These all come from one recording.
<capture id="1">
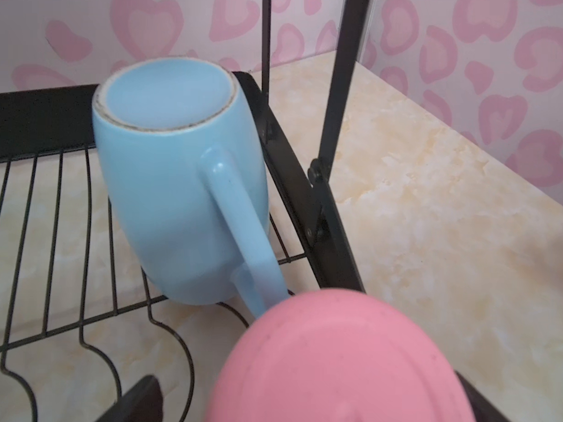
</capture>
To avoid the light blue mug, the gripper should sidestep right.
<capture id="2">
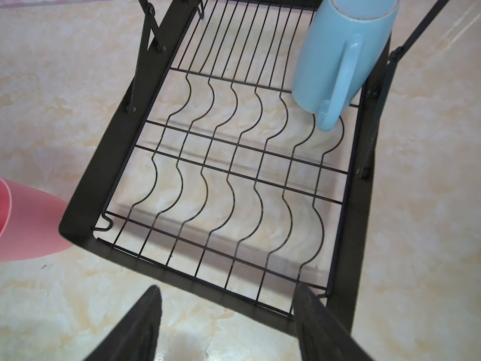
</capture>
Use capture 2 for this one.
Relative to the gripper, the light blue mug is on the right.
